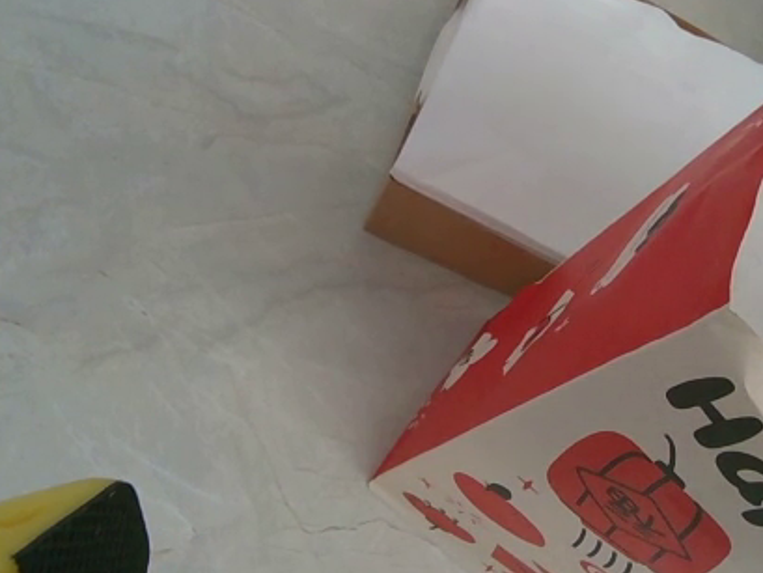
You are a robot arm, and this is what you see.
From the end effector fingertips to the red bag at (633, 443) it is 3 inches.
